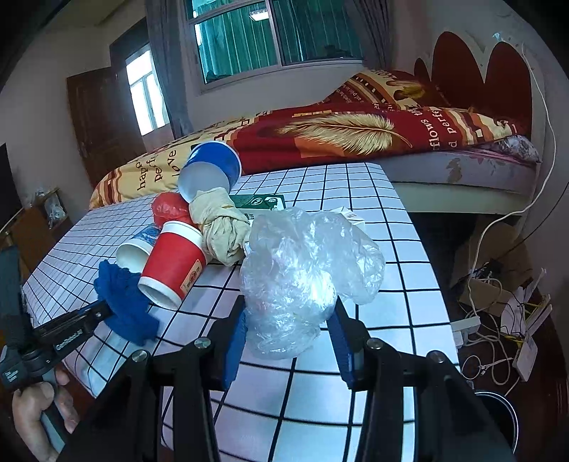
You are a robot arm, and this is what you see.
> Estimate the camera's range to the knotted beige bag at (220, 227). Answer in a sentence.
The distance between the lens and the knotted beige bag at (220, 227) is 20.4 cm.
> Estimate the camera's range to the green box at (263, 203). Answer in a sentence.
The distance between the lens and the green box at (263, 203) is 25.7 cm.
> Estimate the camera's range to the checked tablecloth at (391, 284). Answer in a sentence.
The distance between the lens and the checked tablecloth at (391, 284) is 18.7 cm.
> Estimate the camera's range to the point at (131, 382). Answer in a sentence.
The distance between the lens and the point at (131, 382) is 4.8 cm.
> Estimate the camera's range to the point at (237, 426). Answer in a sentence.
The distance between the lens and the point at (237, 426) is 11.0 cm.
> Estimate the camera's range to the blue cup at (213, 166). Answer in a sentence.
The distance between the lens and the blue cup at (213, 166) is 23.4 cm.
